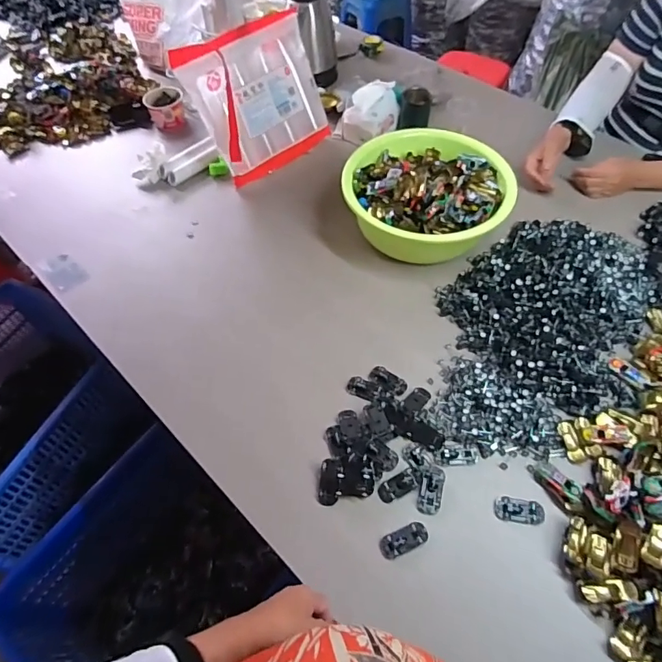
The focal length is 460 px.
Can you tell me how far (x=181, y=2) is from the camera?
1229 millimetres

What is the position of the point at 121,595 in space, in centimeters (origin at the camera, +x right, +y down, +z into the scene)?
(-54.4, 69.0, 114.9)

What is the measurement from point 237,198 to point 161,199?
0.575 ft

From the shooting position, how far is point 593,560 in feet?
2.07

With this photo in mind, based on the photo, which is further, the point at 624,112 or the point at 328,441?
the point at 624,112

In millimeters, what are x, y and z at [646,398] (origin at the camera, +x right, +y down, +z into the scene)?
(514, 112, 769)

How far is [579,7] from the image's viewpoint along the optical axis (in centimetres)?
219.6

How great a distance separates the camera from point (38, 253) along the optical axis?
0.92 m

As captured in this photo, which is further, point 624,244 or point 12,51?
point 12,51

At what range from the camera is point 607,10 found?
2168 mm

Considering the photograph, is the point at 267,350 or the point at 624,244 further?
the point at 624,244

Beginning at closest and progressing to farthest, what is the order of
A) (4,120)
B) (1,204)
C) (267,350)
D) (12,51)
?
(267,350), (1,204), (4,120), (12,51)

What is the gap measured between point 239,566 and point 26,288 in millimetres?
1043

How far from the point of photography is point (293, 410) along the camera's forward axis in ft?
2.48

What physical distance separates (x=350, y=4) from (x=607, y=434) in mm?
2512

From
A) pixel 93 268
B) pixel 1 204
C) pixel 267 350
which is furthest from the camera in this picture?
pixel 1 204

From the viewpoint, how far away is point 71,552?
3.319ft

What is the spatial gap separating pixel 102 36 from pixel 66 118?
1.361 ft

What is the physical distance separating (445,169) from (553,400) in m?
0.49

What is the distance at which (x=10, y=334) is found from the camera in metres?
1.39

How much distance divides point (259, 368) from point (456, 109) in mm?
829

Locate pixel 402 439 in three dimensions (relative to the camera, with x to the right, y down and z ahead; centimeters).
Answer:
(11.1, 17.2, 71.8)

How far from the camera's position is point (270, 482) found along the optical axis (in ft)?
2.24
